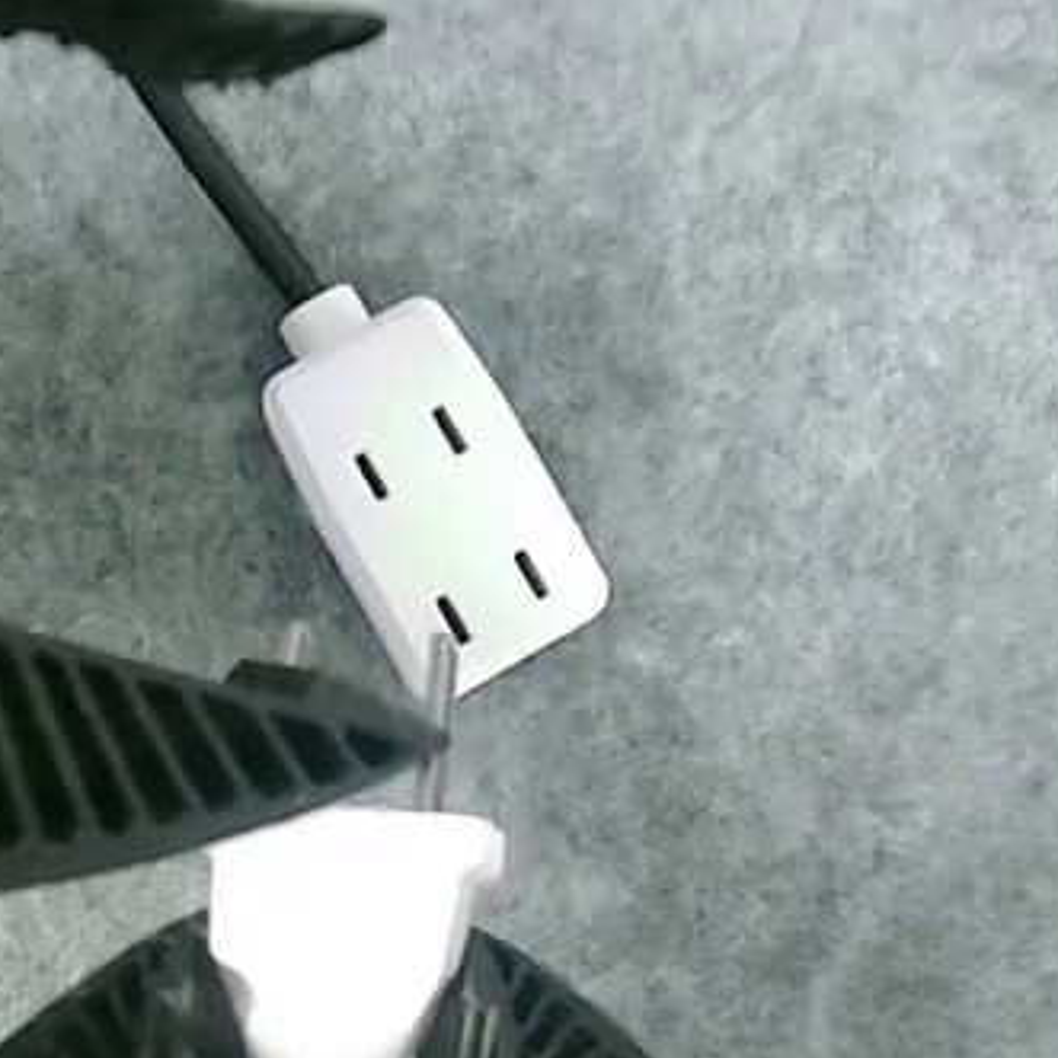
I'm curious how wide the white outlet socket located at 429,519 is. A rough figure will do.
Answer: Maybe 3 cm.
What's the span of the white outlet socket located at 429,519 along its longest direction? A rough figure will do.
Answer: I'd put the white outlet socket located at 429,519 at 6 cm.
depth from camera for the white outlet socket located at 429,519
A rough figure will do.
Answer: The white outlet socket located at 429,519 sits about 20 cm away.
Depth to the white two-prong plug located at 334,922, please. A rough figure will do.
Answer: 12 cm.
